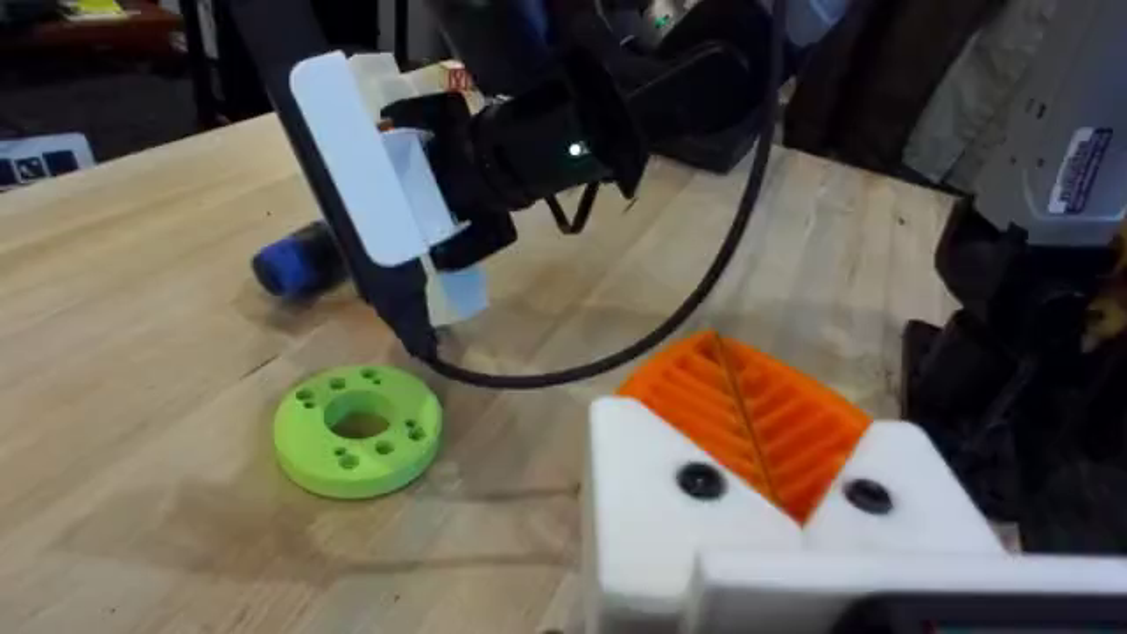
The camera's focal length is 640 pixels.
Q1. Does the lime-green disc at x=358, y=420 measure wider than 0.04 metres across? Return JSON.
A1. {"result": true}

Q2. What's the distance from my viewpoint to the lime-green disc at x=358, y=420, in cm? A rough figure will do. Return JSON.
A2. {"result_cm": 37}

